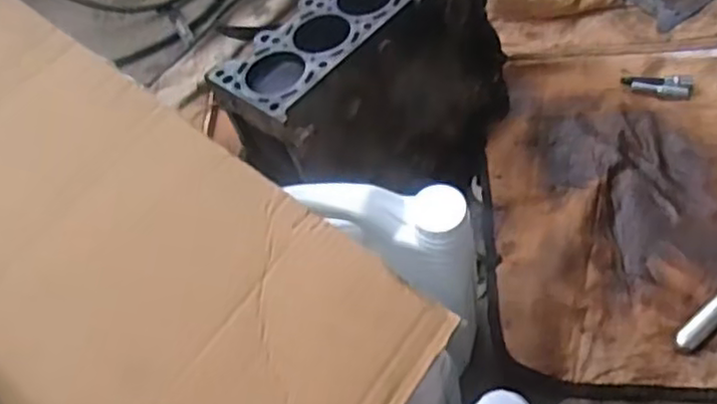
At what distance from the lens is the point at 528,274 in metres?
0.819

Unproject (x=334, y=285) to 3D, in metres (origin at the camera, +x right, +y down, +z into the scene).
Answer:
(-0.016, 0.063, 0.547)

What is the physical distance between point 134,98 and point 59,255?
5.86 inches

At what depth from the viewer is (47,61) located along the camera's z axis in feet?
2.261

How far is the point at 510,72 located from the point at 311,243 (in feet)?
1.808

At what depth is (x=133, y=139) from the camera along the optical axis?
0.638 m

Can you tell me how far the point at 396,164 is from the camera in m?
0.877

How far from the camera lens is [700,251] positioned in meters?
0.826

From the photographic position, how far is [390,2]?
809 mm

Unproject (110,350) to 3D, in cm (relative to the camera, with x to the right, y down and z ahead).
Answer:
(-18.8, 11.2, 57.1)

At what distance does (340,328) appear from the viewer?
0.537 metres

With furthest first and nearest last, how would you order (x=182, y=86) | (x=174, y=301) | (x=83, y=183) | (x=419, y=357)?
1. (x=182, y=86)
2. (x=83, y=183)
3. (x=174, y=301)
4. (x=419, y=357)

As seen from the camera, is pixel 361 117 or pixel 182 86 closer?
pixel 361 117

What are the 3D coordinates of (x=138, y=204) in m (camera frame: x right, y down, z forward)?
(-0.184, 0.000, 0.613)

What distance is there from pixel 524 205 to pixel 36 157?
56.3 centimetres

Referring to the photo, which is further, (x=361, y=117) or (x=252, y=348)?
(x=361, y=117)

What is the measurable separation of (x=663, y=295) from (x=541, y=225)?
6.45 inches

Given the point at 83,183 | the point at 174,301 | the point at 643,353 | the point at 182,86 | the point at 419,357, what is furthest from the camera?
the point at 182,86

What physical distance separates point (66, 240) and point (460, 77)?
51.1cm

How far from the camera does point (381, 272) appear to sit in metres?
0.545

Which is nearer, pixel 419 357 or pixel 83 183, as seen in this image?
pixel 419 357

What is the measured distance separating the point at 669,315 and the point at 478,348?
22.3cm

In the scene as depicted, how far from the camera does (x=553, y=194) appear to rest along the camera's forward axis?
893mm
